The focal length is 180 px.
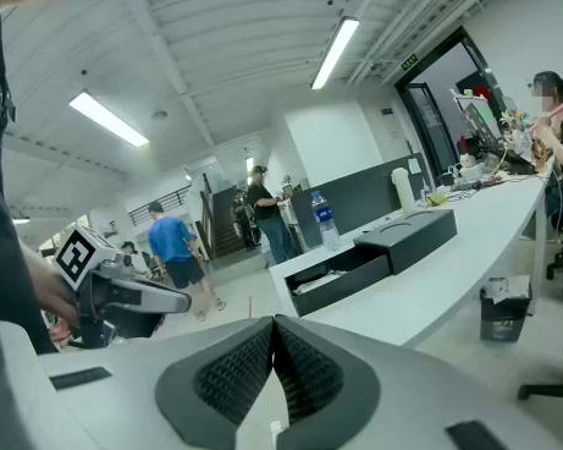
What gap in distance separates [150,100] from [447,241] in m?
2.858

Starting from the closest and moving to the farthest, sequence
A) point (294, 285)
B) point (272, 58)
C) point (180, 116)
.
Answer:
point (294, 285)
point (272, 58)
point (180, 116)

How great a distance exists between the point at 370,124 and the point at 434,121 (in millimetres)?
1562

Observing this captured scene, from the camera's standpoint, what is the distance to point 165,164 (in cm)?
336.2

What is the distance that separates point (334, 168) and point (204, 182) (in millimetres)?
2623

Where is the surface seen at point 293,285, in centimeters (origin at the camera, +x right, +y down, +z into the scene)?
(3.2, 15.7, 46.8)

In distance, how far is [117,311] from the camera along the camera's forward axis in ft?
0.558

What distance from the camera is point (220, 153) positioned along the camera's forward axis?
11.893 ft

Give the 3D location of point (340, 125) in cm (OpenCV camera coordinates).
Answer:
(95.3, -160.5, 269.9)

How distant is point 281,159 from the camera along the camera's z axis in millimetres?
3460

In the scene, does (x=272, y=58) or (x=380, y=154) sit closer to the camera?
(x=272, y=58)

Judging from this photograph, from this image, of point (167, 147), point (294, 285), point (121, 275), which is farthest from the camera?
point (167, 147)

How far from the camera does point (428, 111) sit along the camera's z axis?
2809 mm

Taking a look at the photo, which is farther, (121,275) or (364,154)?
(364,154)

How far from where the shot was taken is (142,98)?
5.229 ft

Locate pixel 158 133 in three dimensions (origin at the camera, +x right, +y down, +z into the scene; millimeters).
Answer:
(-1968, -1456, 2435)

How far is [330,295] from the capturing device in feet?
1.137

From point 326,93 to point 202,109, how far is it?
2008 mm

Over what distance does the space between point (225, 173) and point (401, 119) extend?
12.229 feet

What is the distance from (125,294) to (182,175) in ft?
13.327

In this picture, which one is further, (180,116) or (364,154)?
(364,154)

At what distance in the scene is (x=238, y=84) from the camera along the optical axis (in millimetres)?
2111

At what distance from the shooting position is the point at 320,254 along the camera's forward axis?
2.265 ft
